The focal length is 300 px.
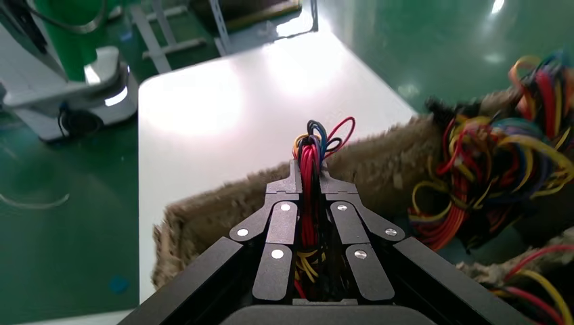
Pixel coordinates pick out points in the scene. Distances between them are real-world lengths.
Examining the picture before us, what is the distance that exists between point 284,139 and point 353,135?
13.3 centimetres

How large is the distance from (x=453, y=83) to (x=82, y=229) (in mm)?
2092

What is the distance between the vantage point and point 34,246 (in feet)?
4.559

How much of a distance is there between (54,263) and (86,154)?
68.9 cm

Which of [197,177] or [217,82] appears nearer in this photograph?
[197,177]

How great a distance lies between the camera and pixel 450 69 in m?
1.744

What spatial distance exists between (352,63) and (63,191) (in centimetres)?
167.8

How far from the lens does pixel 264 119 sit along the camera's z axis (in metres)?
0.629

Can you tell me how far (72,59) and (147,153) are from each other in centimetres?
93.3

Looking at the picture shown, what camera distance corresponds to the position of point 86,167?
1.677m

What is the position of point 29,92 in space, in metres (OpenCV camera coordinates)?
(-1.379, -0.391, 1.554)

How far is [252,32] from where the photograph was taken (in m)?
1.507

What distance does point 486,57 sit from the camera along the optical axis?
1.762 metres

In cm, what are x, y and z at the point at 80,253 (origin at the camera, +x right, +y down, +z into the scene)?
(-94.6, 39.8, 132.6)

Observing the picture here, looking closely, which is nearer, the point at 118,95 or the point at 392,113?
the point at 392,113

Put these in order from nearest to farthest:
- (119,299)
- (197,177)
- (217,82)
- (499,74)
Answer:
(197,177) < (217,82) < (119,299) < (499,74)

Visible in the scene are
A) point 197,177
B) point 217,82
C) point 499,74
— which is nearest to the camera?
point 197,177

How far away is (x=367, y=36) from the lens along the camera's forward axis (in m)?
2.094

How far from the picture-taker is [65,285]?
1.241 metres

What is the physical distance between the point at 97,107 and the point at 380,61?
175.0cm

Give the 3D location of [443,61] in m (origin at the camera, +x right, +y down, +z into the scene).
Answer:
(0.944, -0.637, 1.797)

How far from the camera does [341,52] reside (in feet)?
2.430

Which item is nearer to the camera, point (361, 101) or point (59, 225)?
point (361, 101)
